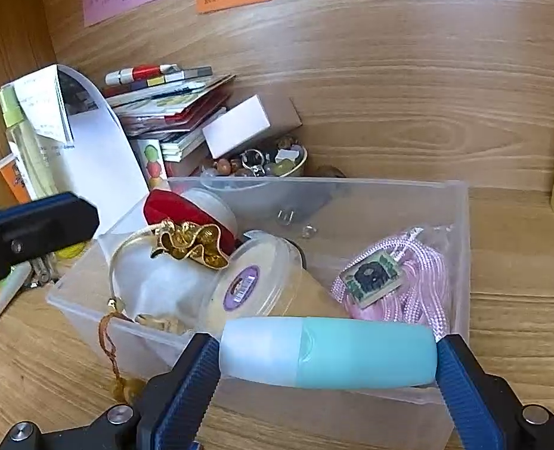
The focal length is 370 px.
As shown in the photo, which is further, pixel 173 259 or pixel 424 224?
pixel 424 224

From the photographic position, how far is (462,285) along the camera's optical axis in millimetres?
152

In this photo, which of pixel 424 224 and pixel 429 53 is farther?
pixel 429 53

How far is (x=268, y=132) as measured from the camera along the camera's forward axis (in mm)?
338

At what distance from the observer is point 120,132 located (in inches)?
12.21

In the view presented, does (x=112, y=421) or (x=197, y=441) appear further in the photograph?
(x=197, y=441)

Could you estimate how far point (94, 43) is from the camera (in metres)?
0.41

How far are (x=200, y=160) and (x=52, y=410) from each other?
27.0cm

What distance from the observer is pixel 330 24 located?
0.32 meters

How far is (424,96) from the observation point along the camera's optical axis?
1.062 ft

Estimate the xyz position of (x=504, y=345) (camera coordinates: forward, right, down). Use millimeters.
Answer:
(198, 147, 78)

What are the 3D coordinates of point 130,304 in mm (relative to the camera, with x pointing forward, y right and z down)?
(220, -95, 49)

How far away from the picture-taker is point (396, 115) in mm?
346

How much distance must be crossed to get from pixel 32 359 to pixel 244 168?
27.4 cm

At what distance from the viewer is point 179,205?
0.24 meters

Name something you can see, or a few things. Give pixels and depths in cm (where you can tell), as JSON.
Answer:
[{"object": "pink cord", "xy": [415, 282]}, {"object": "gold ornament", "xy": [188, 243], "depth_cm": 21.0}, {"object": "round lidded tub", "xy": [250, 278], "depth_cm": 19.4}, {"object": "pale blue tube", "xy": [328, 351], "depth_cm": 10.8}, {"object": "clear plastic box", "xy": [456, 234]}]

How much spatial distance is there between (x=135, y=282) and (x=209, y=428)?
102mm

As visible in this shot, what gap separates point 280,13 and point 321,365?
0.34 metres
